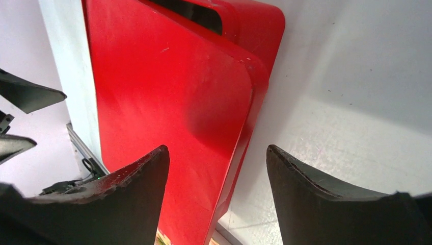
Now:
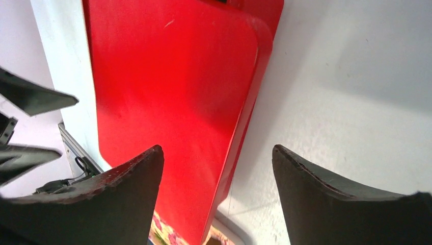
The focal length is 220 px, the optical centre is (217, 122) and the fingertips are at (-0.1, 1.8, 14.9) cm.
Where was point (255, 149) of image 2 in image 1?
[255, 169]
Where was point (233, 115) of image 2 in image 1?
[231, 139]
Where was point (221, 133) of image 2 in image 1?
[221, 154]
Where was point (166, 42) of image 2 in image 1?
[162, 66]
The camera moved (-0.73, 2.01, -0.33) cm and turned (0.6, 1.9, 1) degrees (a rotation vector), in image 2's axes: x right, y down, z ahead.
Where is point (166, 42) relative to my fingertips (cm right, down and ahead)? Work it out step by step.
In image 1: (162, 66)
Lens distortion: small
Corrected for the turn = (162, 66) rotated by (-0.6, -1.9, -1) degrees = (153, 69)
Disparity in y = 69 - 42 = 27 px
Pixels from centre = 69 - 122 = -53 px
Depth = (focal length * move down - pixels from centre * move ahead) / disparity = (220 * 2.01 - (-53) * (-0.33)) / 27 = (442.2 - 17.49) / 27 = 424.71 / 27 = 15.7 cm
Right of the camera = (x - centre x) * depth / focal length = (166 - 217) * 15.7 / 220 = -3.6 cm
Down from the camera = (y - centre y) * depth / focal length = (42 - 122) * 15.7 / 220 = -5.7 cm
Offset = (right, down, depth) - fingertips = (-3.6, -5.7, 15.7) - (-0.1, 1.8, 14.9) = (-3.5, -7.5, 0.8) cm
Between the fingers? no
